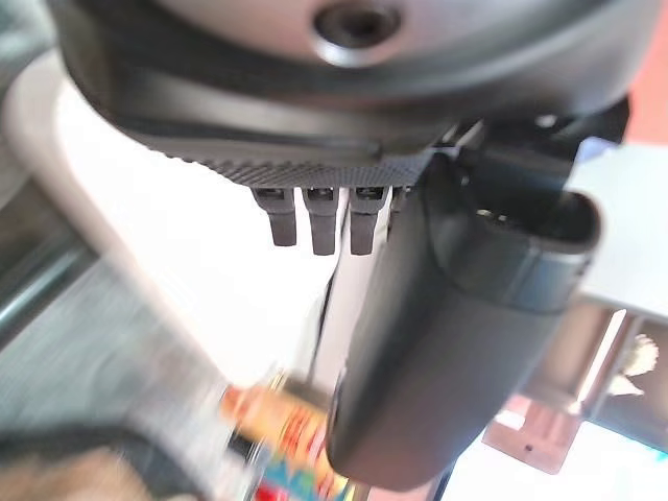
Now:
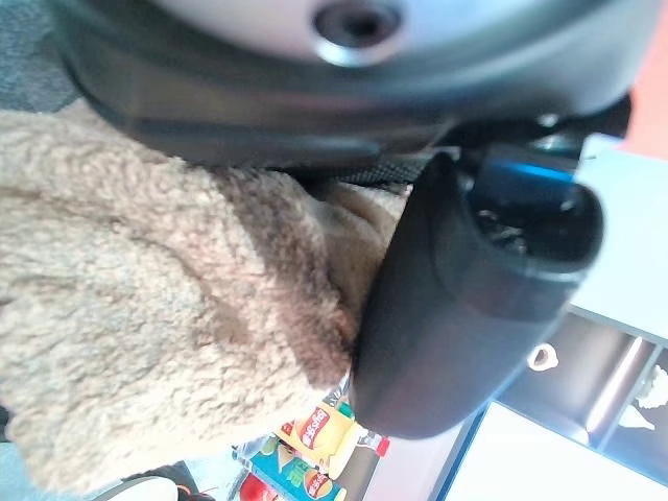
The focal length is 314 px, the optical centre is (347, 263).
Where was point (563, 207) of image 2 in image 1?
on the gripper
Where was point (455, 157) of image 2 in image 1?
on the gripper
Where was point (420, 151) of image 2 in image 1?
on the gripper
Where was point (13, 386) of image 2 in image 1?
out of view
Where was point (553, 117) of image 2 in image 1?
on the gripper
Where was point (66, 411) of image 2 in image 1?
out of view
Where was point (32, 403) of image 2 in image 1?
out of view
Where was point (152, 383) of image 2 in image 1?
out of view
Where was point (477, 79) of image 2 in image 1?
on the gripper
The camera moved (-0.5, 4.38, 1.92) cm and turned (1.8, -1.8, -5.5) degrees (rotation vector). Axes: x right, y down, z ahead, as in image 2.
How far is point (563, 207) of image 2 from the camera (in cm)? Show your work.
Match in image 1: it moves with the camera, so can't triangulate
Depth: about 5.5 cm
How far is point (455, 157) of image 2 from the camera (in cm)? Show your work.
Match in image 1: it moves with the camera, so can't triangulate
Depth: about 5.9 cm
